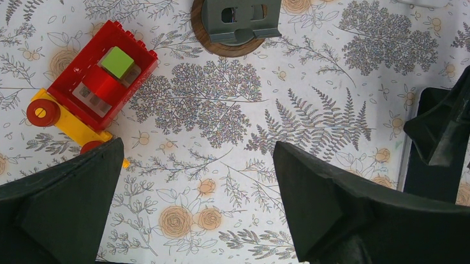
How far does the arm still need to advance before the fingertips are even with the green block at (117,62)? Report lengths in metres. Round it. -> approx. 0.14 metres
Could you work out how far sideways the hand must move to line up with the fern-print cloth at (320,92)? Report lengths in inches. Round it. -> right: 6 inches
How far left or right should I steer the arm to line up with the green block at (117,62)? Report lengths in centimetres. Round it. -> left: 9 centimetres
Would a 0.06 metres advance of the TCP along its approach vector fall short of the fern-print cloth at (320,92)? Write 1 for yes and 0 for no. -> 1
